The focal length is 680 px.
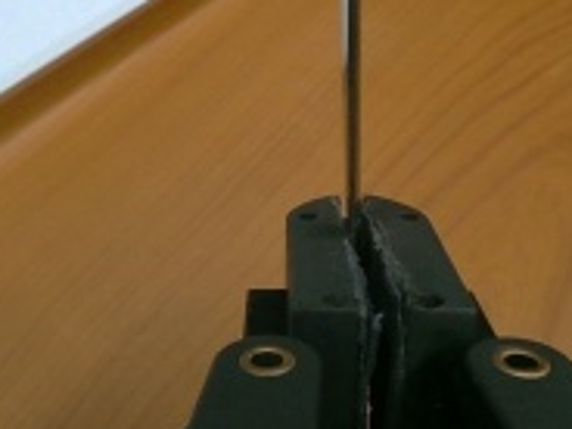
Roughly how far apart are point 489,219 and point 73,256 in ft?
0.411

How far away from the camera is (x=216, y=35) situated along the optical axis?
0.242 m

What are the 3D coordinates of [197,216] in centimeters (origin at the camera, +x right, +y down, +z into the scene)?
(-2.6, 0.0, 19.8)

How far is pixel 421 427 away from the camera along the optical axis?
0.080 metres

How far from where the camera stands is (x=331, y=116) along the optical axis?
22.7 cm

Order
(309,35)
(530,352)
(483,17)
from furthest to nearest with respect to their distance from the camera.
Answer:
(483,17) > (309,35) > (530,352)

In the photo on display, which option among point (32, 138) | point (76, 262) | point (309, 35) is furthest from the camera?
point (309, 35)

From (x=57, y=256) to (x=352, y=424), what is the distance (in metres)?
0.126

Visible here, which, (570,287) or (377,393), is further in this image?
(570,287)

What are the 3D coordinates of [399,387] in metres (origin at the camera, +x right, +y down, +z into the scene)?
(0.013, 0.020, 0.080)

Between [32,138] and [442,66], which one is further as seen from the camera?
[442,66]

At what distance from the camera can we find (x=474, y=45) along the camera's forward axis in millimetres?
259

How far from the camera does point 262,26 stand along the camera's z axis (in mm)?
248

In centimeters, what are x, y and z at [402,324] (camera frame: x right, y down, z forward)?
(1.4, 1.3, 7.9)

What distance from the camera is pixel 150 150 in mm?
209

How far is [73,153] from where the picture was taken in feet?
0.670

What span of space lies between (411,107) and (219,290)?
99 millimetres

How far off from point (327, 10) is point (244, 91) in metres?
0.057

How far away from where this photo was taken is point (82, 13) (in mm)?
245

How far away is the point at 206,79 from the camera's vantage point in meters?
0.229

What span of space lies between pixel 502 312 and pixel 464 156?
57mm

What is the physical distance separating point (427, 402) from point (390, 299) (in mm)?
13

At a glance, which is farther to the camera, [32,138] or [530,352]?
[32,138]
